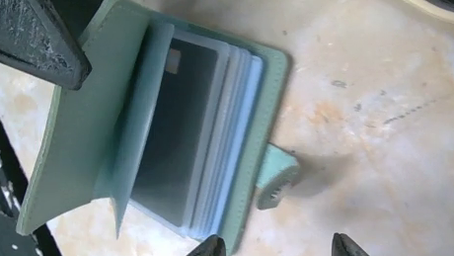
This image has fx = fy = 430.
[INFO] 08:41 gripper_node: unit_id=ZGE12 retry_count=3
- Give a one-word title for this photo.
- Folder
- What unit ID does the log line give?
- ZGE12
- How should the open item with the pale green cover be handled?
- Lift it gently with its cover closed so that the flaps don't bend and nothing inside slips out.
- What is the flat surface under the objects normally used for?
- It is normally used for setting things down on.
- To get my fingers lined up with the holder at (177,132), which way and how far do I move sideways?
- left 5.0 cm
